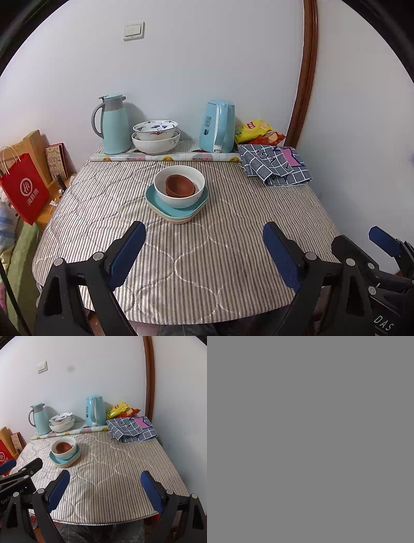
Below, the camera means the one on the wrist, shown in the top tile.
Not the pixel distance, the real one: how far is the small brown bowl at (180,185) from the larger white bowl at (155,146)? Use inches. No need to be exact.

9 in or so.

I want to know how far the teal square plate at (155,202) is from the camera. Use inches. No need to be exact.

15 in from the camera.

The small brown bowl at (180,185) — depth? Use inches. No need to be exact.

The camera is 15 in from the small brown bowl at (180,185).

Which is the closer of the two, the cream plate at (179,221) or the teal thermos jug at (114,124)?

The cream plate sits closer.

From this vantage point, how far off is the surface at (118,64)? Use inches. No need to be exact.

That's 18 in.

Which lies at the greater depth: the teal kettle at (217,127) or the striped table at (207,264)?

That's the teal kettle.

